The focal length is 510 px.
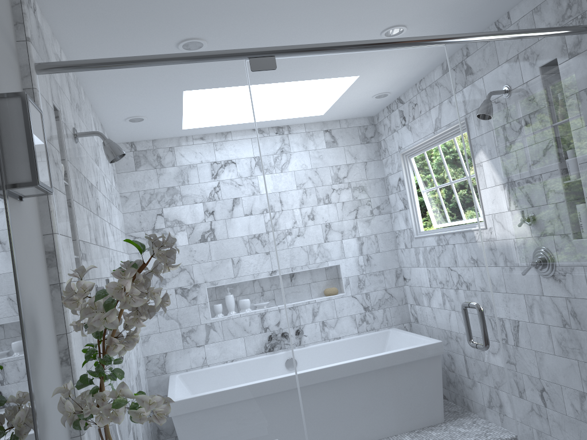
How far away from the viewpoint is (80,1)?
6.36 ft

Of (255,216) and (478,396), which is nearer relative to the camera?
(478,396)

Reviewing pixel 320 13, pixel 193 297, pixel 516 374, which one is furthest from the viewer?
pixel 193 297

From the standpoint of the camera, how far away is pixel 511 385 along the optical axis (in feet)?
14.9

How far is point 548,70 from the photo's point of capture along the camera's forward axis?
18.8ft

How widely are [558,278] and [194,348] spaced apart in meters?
3.80

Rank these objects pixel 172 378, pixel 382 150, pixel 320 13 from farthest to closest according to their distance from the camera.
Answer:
pixel 382 150 → pixel 172 378 → pixel 320 13

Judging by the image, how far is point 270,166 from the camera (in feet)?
22.2

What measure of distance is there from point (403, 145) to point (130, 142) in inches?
144

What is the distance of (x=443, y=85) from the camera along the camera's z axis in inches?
250

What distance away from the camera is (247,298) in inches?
236

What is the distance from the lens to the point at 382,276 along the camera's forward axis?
6.04 meters

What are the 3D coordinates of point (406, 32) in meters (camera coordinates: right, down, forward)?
(0.61, -1.02, 2.77)

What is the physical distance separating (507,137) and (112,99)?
4.69 meters

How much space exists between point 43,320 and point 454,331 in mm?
4461

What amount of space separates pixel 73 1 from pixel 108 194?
4329 millimetres

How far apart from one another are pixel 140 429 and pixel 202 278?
1.87 m

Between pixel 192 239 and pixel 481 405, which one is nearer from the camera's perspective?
pixel 481 405

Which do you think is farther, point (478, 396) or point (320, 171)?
point (320, 171)

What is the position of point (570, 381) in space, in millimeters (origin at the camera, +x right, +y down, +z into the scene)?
(2323, 1360, 4269)

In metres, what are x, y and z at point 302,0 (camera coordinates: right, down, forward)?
(0.04, -0.96, 2.22)

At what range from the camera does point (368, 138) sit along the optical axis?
6.99 m

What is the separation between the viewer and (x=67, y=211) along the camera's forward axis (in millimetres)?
4914
